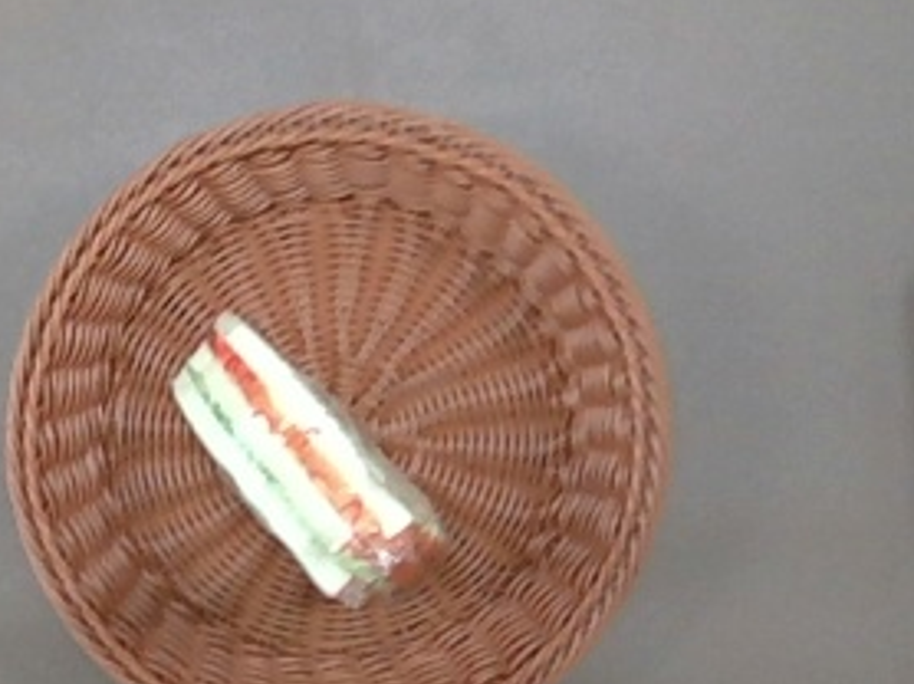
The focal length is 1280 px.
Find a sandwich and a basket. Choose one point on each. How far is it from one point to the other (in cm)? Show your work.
Sandwich: pixel (300, 458), depth ≈ 52.4 cm
Basket: pixel (126, 521), depth ≈ 61.3 cm
Offset across the image ≈ 8.7 cm
Depth offset = 61.3 - 52.4 = 8.9 cm
Straight-line distance = sqrt(offset across the image^2 + depth offset^2) = sqrt(8.7^2 + 8.9^2) = 12.4 cm
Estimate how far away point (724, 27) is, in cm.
58.6
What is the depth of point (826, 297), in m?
0.603
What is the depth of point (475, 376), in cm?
59.7
